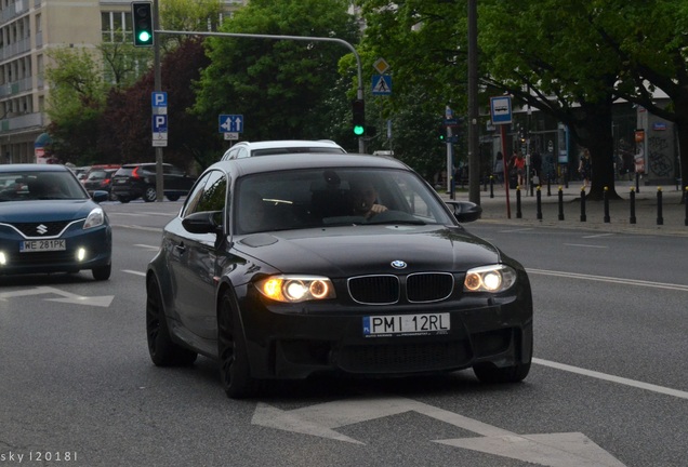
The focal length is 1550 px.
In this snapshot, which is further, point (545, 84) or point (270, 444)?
point (545, 84)

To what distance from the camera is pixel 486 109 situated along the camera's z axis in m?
46.7

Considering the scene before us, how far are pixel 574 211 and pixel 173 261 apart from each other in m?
29.9

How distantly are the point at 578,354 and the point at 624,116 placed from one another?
191 feet

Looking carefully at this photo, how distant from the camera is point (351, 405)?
27.5ft

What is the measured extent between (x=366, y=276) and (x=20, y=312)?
767 centimetres

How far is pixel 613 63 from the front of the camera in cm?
3778

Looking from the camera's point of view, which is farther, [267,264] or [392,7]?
[392,7]

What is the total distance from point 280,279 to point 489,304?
3.82 ft

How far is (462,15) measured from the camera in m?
42.7

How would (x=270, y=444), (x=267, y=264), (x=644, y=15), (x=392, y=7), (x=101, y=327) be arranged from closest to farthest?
(x=270, y=444) < (x=267, y=264) < (x=101, y=327) < (x=644, y=15) < (x=392, y=7)

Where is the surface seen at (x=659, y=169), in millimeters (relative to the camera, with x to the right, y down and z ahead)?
(12304, -2511, 60500)

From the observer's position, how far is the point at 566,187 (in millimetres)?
61906

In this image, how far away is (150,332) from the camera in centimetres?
1091

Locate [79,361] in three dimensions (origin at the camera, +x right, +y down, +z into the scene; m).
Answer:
(-1.87, 0.91, 10.97)

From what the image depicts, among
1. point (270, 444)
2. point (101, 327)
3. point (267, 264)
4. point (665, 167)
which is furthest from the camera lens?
point (665, 167)

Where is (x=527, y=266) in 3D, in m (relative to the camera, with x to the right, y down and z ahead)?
(2.46, 0.44, 20.84)

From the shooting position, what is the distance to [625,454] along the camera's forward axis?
6789 millimetres

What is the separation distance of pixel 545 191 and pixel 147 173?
17.7 m

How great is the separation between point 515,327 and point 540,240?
19.5 metres

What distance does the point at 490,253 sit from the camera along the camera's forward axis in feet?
29.0

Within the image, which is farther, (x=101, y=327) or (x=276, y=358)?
(x=101, y=327)

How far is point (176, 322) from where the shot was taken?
10.2m
